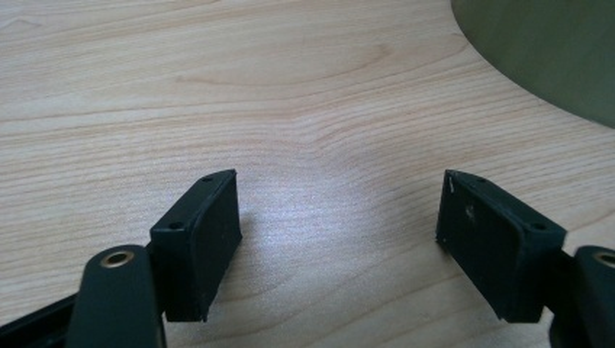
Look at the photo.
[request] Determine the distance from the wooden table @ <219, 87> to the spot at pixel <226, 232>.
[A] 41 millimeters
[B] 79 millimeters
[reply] [B] 79 millimeters
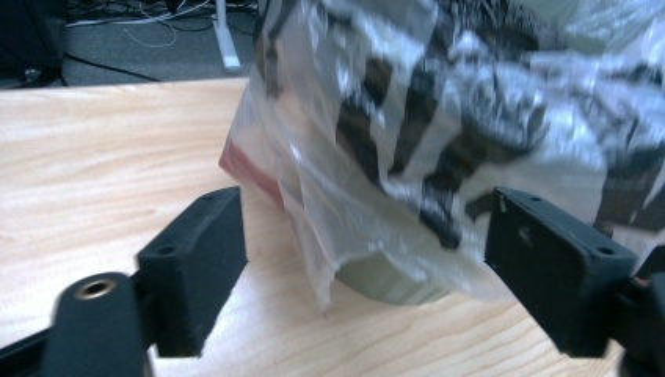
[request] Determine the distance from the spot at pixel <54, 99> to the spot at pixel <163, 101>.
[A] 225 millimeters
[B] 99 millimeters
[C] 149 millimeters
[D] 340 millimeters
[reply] [B] 99 millimeters
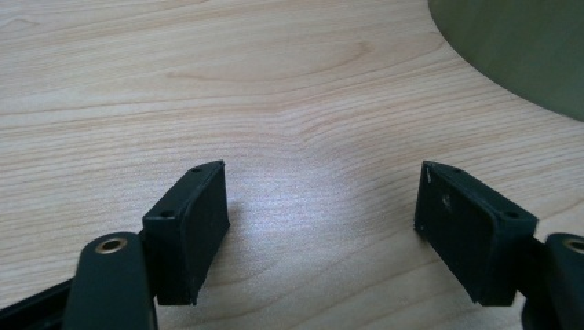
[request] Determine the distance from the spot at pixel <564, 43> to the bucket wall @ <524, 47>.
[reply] 13 millimeters.
